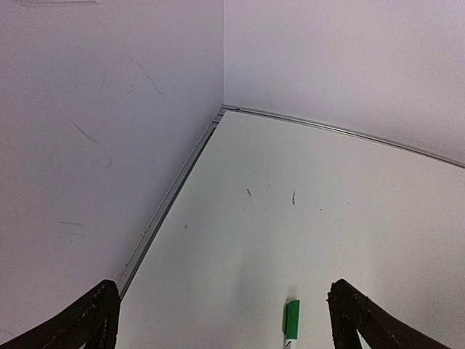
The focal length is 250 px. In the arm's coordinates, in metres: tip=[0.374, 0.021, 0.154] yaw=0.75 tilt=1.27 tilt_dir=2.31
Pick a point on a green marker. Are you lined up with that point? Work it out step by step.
Green marker: at (291, 308)
Going straight down, the gripper lands at: (222, 342)
Error right in the picture ≈ 0.072 m
Error up in the picture ≈ 0.033 m
Picture right, in the arm's axes = (cos(yaw), sin(yaw)) = (cos(0.75), sin(0.75)) = (0.732, 0.682)
Picture up, in the arm's axes = (-sin(yaw), cos(yaw)) = (-0.682, 0.732)
Move = error right * picture right + error up * picture up = 0.072 * (0.732, 0.682) + 0.033 * (-0.682, 0.732) = (0.030, 0.073) m
New position = tip + move = (0.374, 0.021) + (0.030, 0.073) = (0.404, 0.094) m
Length of the move = sqrt(0.030^2 + 0.073^2) = 0.079 m
Lined up (within 0.02 m)? 0.079 >= 0.02, so no
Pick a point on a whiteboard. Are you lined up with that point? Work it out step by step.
Whiteboard: at (286, 209)
Going straight down, the gripper lands at: (222, 342)
Error right in the picture ≈ 0.084 m
Error up in the picture ≈ 0.168 m
Picture right, in the arm's axes = (cos(yaw), sin(yaw)) = (cos(0.75), sin(0.75)) = (0.732, 0.682)
Picture up, in the arm's axes = (-sin(yaw), cos(yaw)) = (-0.682, 0.732)
Move = error right * picture right + error up * picture up = 0.084 * (0.732, 0.682) + 0.168 * (-0.682, 0.732) = (-0.053, 0.180) m
New position = tip + move = (0.374, 0.021) + (-0.053, 0.180) = (0.321, 0.201) m
Length of the move = sqrt((-0.053)^2 + 0.180^2) = 0.188 m
Lined up (within 0.02 m)? 0.188 >= 0.02, so no
